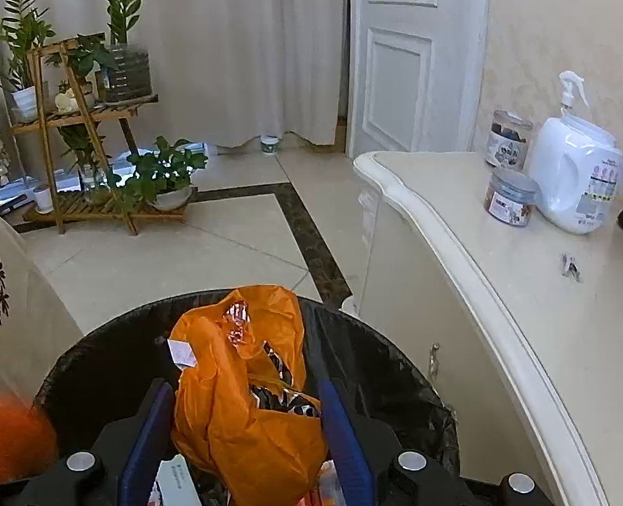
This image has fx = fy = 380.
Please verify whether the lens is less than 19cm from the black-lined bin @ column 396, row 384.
no
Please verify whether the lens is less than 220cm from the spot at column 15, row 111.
yes
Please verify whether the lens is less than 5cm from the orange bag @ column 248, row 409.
no
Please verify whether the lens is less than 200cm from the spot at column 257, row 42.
yes
